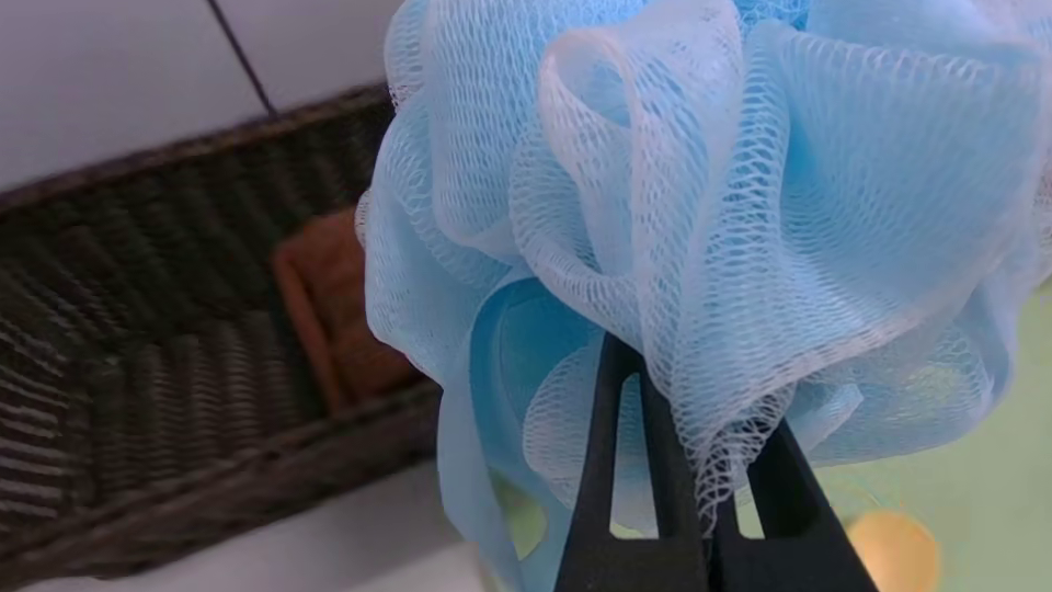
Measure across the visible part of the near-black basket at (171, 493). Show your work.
True size: about 18.7 cm
Edge pixels: (98, 165), (208, 545)
Size in pixels = sqrt((208 - 98)^2 + (545 - 165)^2) = 396 px
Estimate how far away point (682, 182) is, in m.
0.121
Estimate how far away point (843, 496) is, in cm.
33.5
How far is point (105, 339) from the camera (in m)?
0.384
